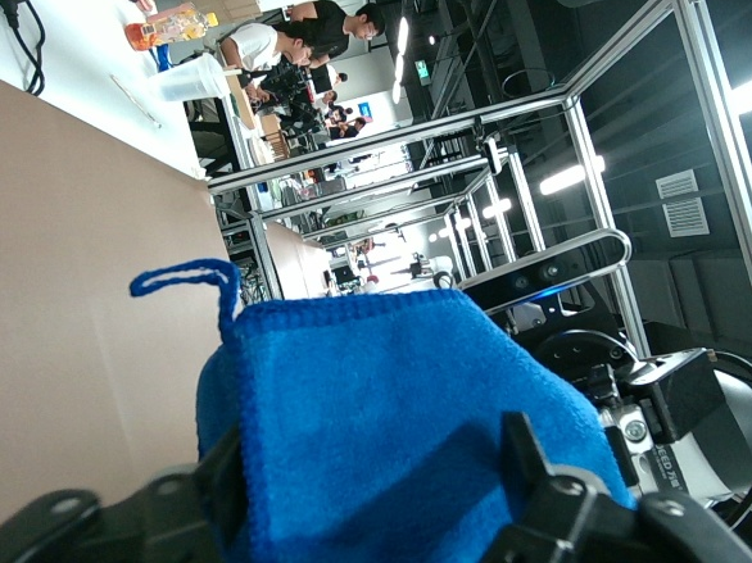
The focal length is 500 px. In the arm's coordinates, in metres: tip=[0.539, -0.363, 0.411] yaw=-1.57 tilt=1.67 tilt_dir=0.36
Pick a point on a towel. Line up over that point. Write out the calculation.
Towel: pixel (368, 399)
Going straight down, the gripper lands at: (383, 448)
Gap right in the picture: about -0.016 m
Gap up in the picture: about -0.017 m (measured in the arm's xy plane; from this camera angle, the point appears above the landing spot)
Picture right, in the arm's axes = (cos(yaw), sin(yaw)) = (cos(-1.57), sin(-1.57)) = (0.001, -1.000)
Picture up, in the arm's axes = (-sin(yaw), cos(yaw)) = (1.000, 0.001)
Move = gap right * picture right + gap up * picture up = -0.016 * (0.001, -1.000) + (-0.017) * (1.000, 0.001) = (-0.017, 0.016) m
New position = tip + move = (0.539, -0.363) + (-0.017, 0.016) = (0.522, -0.347) m
Distance to move = sqrt((-0.017)^2 + 0.016^2) = 0.023 m
Lined up already (within 0.02 m)? 0.023 >= 0.02, so no
